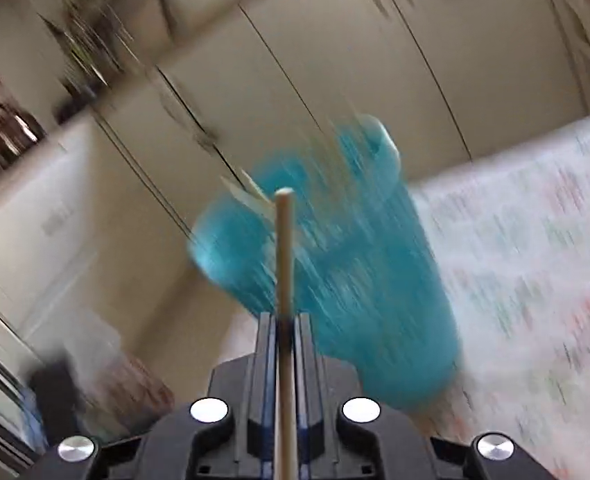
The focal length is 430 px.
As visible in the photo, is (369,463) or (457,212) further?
(457,212)

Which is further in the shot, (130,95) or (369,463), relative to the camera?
(130,95)

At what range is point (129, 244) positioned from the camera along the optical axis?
145.8cm

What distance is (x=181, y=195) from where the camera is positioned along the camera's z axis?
1578 mm

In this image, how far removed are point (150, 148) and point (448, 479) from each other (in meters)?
1.548

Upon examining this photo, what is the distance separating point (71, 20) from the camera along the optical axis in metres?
1.649

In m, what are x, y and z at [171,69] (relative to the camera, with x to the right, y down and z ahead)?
(-0.386, -0.534, 1.221)

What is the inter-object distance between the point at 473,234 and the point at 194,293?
137.4 cm

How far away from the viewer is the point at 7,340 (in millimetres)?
1006

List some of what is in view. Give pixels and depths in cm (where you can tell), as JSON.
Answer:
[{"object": "thin wooden stick", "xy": [284, 245]}, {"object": "teal bin", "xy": [356, 286], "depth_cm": 21.0}]

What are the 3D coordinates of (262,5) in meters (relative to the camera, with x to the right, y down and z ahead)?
(-0.085, -0.622, 1.013)

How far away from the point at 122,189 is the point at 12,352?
2.365ft

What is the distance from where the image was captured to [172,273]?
5.227ft

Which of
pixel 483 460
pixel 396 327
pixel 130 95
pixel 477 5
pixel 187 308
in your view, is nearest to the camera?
pixel 483 460

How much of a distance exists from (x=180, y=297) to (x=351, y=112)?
951mm

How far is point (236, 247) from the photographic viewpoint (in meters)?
0.260

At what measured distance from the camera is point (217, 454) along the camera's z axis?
73 millimetres

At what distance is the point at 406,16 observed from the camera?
3.018ft
